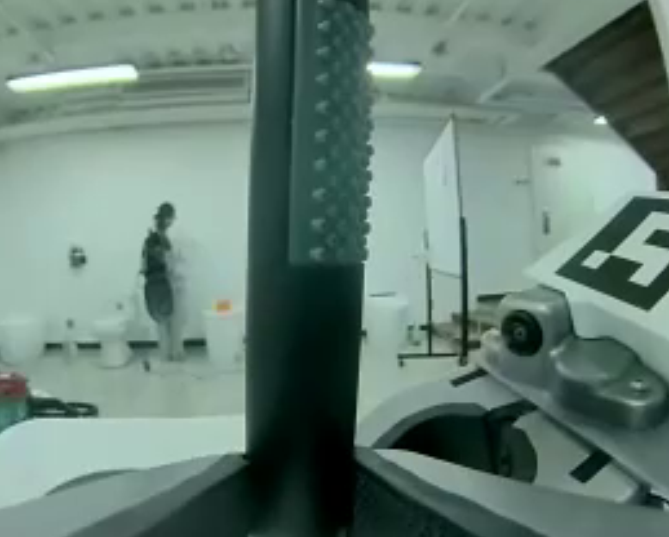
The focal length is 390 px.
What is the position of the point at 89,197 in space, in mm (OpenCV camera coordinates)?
(-2722, -795, 3809)

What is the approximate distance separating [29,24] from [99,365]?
3.178m

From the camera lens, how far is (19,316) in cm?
346.5

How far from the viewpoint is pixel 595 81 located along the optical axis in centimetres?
329.5

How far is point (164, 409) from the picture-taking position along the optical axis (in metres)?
2.588

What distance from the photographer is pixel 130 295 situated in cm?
381.2

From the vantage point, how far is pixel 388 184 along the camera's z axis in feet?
14.889

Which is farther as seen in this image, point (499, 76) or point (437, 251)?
point (499, 76)

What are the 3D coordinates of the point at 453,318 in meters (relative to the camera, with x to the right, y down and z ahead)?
(1.456, 0.616, 4.740)

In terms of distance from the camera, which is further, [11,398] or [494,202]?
[494,202]

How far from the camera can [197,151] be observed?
403.9 cm

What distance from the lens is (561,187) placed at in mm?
5105

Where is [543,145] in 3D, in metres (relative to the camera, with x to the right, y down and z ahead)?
(2.888, -1.650, 4.993)

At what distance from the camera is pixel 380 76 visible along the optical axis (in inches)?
155.54

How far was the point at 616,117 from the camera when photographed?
3546 millimetres

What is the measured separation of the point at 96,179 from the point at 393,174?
3421mm

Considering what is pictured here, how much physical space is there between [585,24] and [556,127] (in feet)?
8.855

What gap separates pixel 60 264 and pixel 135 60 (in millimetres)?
2399

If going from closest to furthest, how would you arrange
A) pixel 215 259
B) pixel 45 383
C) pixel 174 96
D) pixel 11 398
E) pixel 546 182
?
pixel 11 398 → pixel 45 383 → pixel 174 96 → pixel 215 259 → pixel 546 182

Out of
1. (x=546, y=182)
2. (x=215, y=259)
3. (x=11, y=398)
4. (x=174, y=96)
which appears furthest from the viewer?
(x=546, y=182)

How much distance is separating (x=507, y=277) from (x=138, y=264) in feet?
14.940

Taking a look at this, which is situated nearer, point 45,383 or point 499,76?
point 45,383

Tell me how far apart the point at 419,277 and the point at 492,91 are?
7.351 ft
